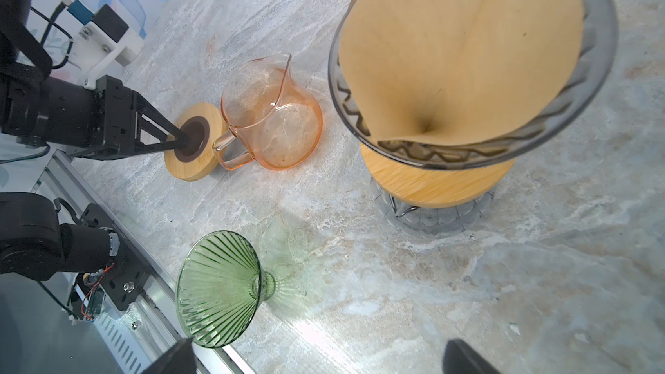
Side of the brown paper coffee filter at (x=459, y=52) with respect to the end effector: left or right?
right
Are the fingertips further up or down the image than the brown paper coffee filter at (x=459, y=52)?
down
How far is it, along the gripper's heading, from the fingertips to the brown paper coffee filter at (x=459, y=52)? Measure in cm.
approximately 10.4 cm
